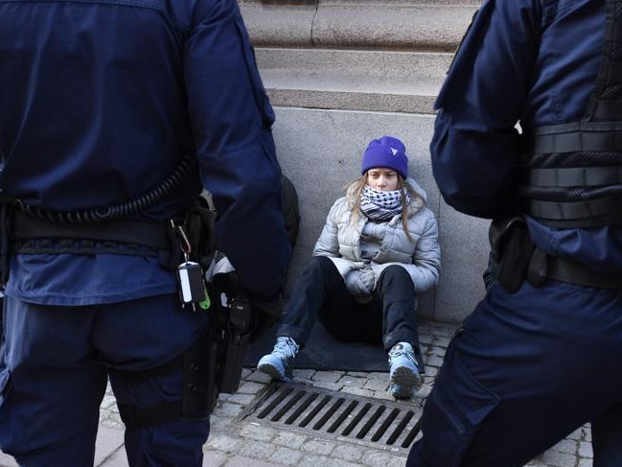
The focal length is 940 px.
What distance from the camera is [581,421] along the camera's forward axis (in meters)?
1.96

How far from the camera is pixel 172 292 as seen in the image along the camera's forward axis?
2.15 metres

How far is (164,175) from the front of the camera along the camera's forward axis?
6.98ft

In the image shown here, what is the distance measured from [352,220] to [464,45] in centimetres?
280

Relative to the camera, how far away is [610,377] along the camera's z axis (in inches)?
73.7

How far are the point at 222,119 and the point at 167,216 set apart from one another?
31 cm

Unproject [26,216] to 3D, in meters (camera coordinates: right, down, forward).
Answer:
(-0.66, -0.04, 2.16)

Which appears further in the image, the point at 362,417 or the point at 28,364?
the point at 362,417

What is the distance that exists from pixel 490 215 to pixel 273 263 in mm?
497

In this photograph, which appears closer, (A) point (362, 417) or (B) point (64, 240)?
(B) point (64, 240)

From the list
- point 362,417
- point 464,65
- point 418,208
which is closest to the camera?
point 464,65

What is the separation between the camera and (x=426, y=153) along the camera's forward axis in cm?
494

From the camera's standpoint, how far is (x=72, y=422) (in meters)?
2.17

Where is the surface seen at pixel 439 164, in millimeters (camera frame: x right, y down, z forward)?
(277, -149, 2075)

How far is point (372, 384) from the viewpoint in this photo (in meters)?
4.36

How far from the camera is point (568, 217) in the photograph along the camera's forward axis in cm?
187

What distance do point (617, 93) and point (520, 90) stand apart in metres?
0.21

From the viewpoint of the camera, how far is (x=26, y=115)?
201cm

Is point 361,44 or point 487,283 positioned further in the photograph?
point 361,44

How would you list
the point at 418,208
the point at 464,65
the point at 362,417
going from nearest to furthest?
1. the point at 464,65
2. the point at 362,417
3. the point at 418,208

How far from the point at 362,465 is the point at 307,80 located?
2412mm

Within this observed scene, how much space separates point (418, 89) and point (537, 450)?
3182 millimetres

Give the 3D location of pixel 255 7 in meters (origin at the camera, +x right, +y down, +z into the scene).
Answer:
(-0.32, -1.28, 5.38)
